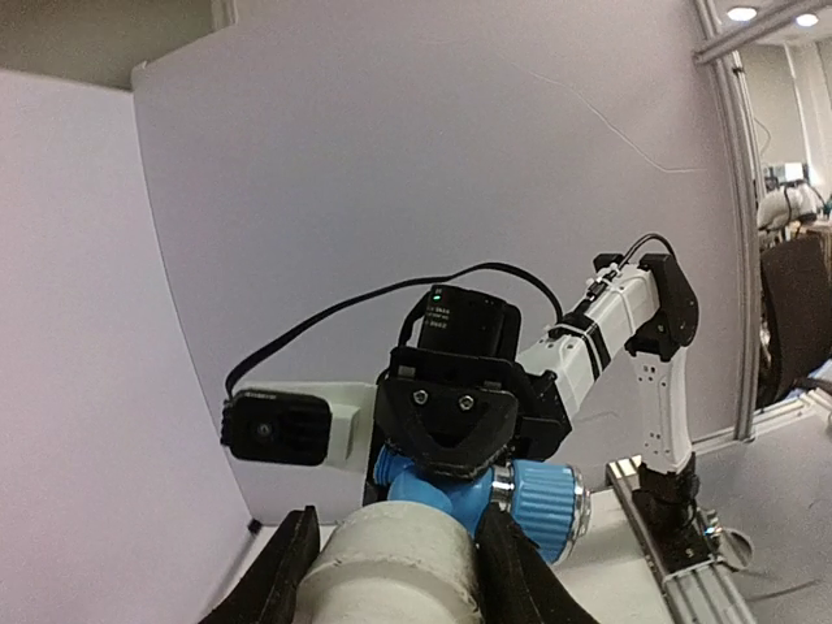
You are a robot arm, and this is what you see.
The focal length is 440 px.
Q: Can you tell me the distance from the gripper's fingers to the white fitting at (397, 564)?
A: 2.0 centimetres away.
